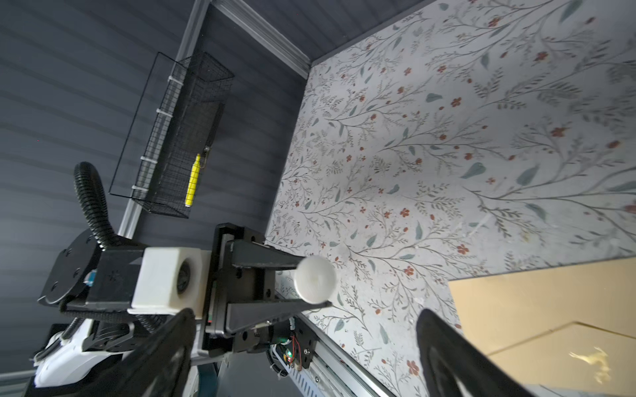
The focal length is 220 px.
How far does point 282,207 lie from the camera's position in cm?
72.5

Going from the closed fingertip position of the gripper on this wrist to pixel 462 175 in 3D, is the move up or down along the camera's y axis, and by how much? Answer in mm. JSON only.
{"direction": "up", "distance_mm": 78}

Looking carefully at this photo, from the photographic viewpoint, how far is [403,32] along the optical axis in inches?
20.39

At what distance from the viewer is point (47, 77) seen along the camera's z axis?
0.482 metres

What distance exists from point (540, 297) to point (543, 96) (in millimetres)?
247

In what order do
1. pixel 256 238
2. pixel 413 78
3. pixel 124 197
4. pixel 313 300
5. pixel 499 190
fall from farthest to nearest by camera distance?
pixel 124 197 → pixel 413 78 → pixel 499 190 → pixel 256 238 → pixel 313 300

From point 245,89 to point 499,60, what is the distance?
0.659m

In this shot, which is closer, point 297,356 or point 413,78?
point 413,78

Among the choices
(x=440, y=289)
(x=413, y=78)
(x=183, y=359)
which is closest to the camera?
(x=183, y=359)

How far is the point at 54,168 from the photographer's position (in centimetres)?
50.1

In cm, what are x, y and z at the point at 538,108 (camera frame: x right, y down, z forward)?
(31.8, -11.0, 30.4)

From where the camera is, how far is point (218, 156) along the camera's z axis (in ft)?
2.349

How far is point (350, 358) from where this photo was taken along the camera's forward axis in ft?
1.387

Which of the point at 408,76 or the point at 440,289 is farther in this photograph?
the point at 408,76

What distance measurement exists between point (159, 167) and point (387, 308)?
0.639 meters

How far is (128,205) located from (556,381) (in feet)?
2.679

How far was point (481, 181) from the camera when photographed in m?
0.333

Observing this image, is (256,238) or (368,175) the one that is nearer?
(256,238)

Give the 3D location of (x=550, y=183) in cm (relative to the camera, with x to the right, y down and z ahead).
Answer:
(30.5, -1.2, 27.8)

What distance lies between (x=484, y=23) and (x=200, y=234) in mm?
823

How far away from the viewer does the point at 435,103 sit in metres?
0.418

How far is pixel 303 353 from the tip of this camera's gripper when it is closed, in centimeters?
49.7

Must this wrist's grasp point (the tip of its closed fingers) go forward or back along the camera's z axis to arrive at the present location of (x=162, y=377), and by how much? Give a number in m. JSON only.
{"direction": "back", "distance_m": 0.024}

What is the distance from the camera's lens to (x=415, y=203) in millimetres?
400

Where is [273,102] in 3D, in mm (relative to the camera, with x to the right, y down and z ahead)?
(-122, -312, 811)

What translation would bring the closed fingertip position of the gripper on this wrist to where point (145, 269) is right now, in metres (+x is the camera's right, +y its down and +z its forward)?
(-0.084, -0.013, 0.024)

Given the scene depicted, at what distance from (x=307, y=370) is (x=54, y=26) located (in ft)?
2.920
